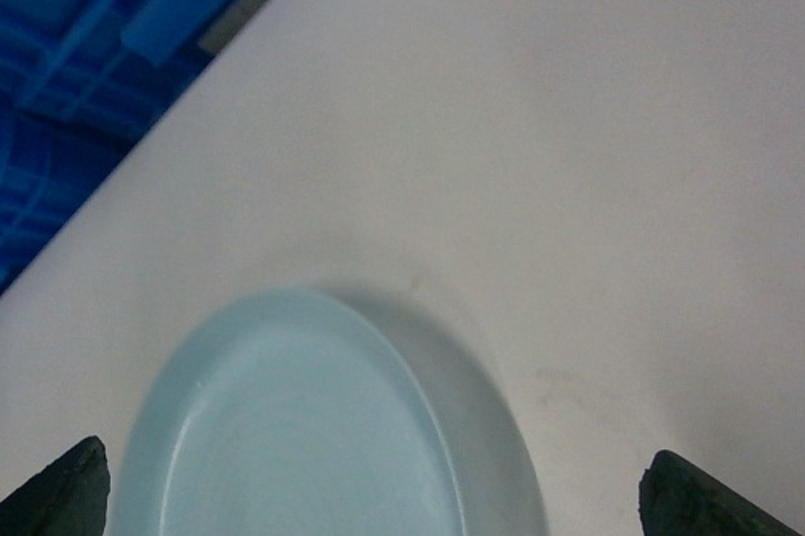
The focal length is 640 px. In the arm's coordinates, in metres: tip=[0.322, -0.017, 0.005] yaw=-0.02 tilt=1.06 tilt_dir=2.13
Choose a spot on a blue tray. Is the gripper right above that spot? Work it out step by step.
Blue tray: at (304, 496)
Going straight down, the gripper lands at: (600, 484)
Gap right in the image ≈ -0.103 m
Gap up in the image ≈ -0.003 m
Image right, in the arm's axes = (cos(yaw), sin(yaw)) = (cos(-0.02), sin(-0.02)) = (1.000, -0.020)
Image up, in the arm's axes = (-sin(yaw), cos(yaw)) = (0.020, 1.000)
Move = gap right × image right + gap up × image up = -0.103 × (1.000, -0.020) + (-0.003) × (0.020, 1.000) = (-0.103, -0.001) m
Goal = tip + move = (0.322, -0.017) + (-0.103, -0.001) = (0.219, -0.018) m
Length of the move = √((-0.103)² + (-0.001)²) = 0.103 m
Lined up (within 0.02 m)? 0.103 ≥ 0.02, so no
